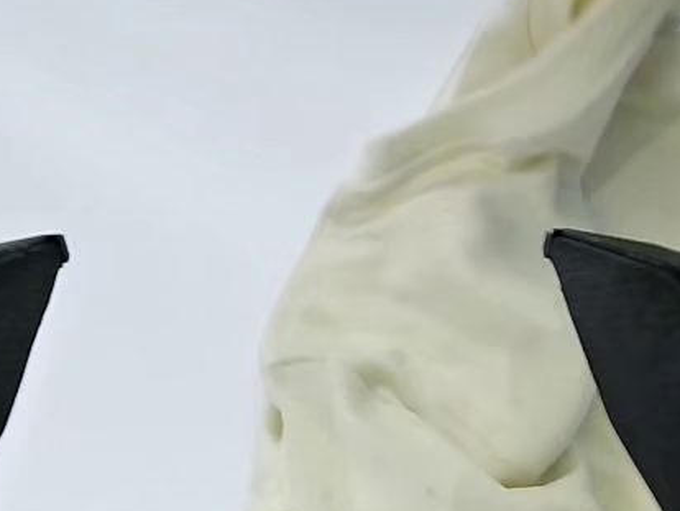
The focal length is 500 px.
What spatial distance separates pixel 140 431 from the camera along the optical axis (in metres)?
0.229

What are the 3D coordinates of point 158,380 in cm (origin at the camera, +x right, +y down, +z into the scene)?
(-8.6, 5.9, 23.9)

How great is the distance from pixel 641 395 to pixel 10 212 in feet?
1.128

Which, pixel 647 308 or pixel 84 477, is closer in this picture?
pixel 647 308

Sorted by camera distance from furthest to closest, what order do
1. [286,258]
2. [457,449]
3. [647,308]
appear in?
[286,258] > [457,449] > [647,308]

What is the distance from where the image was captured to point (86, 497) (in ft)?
0.717

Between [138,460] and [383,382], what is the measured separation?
11.5 centimetres

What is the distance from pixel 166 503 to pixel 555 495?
15.2 cm

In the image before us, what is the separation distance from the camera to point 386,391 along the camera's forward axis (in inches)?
7.78

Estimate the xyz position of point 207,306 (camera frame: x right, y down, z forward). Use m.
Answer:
(-0.068, 0.026, 0.255)

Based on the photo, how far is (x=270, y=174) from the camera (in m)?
0.297

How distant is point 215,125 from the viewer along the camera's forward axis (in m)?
0.327

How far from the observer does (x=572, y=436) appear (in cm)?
16.9

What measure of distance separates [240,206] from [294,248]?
47mm

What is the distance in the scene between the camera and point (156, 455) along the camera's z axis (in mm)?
222

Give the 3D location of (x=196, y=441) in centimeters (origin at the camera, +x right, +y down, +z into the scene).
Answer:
(-6.3, 8.2, 22.3)

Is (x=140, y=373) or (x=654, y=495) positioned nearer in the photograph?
(x=654, y=495)

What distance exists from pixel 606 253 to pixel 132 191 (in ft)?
0.935

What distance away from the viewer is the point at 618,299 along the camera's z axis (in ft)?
0.256

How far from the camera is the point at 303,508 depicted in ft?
0.606

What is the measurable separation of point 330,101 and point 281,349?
0.174 meters

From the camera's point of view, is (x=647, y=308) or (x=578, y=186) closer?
(x=647, y=308)

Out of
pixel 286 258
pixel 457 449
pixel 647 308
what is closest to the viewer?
pixel 647 308
